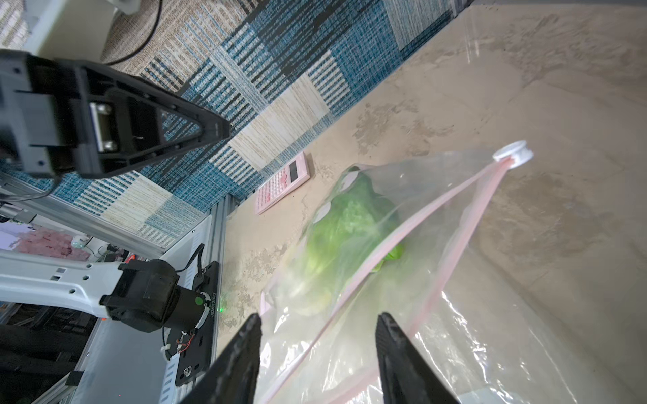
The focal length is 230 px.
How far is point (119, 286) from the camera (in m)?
0.330
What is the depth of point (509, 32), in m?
0.359
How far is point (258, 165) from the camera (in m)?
0.641
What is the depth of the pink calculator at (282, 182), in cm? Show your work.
Physical span: about 15.6 cm
Endpoints: (254, 207), (306, 163)
Span in the image = sqrt((306 - 254)^2 + (207 - 163)^2) = 68 px
Distance from the camera = focal length * physical span / span in the image = 230 * 15.6 / 68 = 52.8 cm
